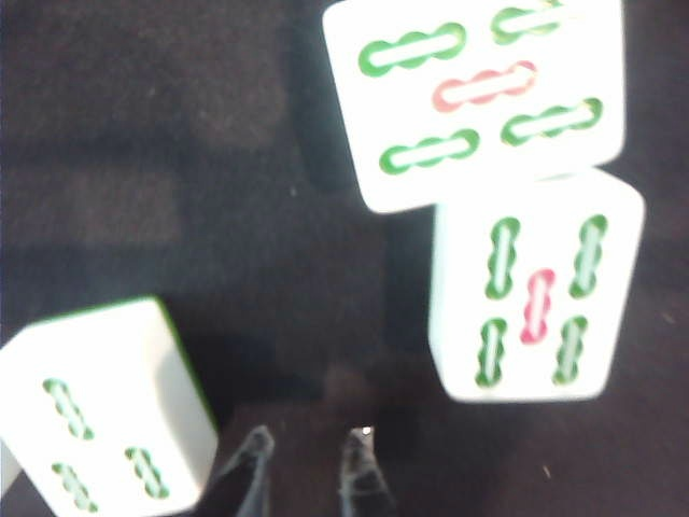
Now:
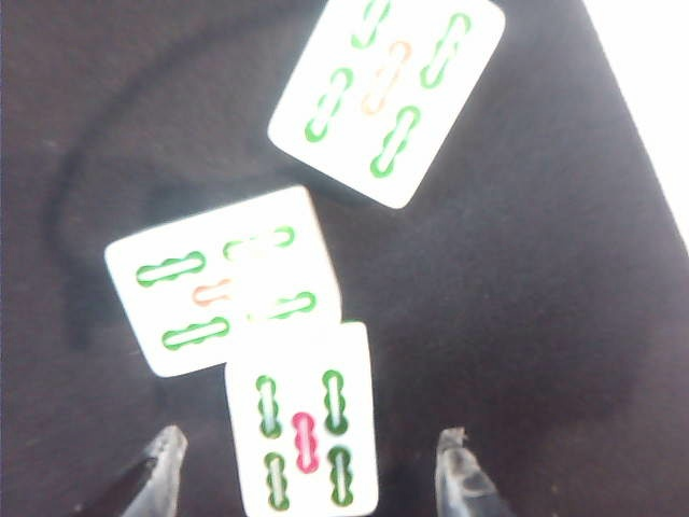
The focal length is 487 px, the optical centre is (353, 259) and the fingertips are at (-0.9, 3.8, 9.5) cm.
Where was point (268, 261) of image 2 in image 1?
[555, 45]
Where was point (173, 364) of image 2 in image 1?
[391, 195]
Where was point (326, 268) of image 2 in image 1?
[620, 66]
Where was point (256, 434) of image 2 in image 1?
[480, 294]
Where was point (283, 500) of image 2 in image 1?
[494, 374]
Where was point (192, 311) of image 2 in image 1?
[430, 118]
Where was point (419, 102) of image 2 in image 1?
out of view
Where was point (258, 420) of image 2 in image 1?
[486, 278]
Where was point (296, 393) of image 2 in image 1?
[543, 245]
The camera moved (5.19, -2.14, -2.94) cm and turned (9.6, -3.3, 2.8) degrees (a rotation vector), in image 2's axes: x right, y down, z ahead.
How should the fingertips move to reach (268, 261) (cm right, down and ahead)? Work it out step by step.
Same point in image 1: (555, 45)
Lens distortion: small
Corrected for the turn = (555, 45) rotated by (-9.6, 3.3, -2.8) degrees = (567, 123)
Disparity in x = 567 - 268 = 299 px
Pixels from centre = 567 - 353 = 214 px
Depth = (focal length * move right - pixels from centre * move ahead) / disparity = (487 * 5.19 - 214 * (-2.94)) / 299 = (2527.53 - (-629.16)) / 299 = 3156.69 / 299 = 10.6 cm
Right of the camera = (x - centre x) * depth / focal length = (268 - 353) * 10.6 / 487 = -1.9 cm
Down from the camera = (y - centre y) * depth / focal length = (261 - 259) * 10.6 / 487 = 0.0 cm
From the fingertips = (right, down, depth) - fingertips = (-1.9, 0.0, 10.6) - (-0.9, 3.8, 9.5) = (-1.0, -3.8, 1.1) cm
Is that point where the fingertips would close? no
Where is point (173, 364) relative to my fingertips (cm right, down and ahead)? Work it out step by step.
Same point in image 1: (391, 195)
Lens distortion: small
Corrected for the turn = (391, 195) rotated by (-9.6, 3.3, -2.8) degrees = (418, 274)
Disparity in x = 418 - 173 = 245 px
Pixels from centre = 418 - 353 = 65 px
Depth = (focal length * move right - pixels from centre * move ahead) / disparity = (487 * 5.19 - 65 * (-2.94)) / 245 = (2527.53 - (-191.1)) / 245 = 2718.63 / 245 = 11.1 cm
Right of the camera = (x - centre x) * depth / focal length = (173 - 353) * 11.1 / 487 = -4.1 cm
Down from the camera = (y - centre y) * depth / focal length = (364 - 259) * 11.1 / 487 = 2.4 cm
From the fingertips = (right, down, depth) - fingertips = (-4.1, 2.4, 11.1) - (-0.9, 3.8, 9.5) = (-3.2, -1.4, 1.6) cm
Is that point where the fingertips would close? no
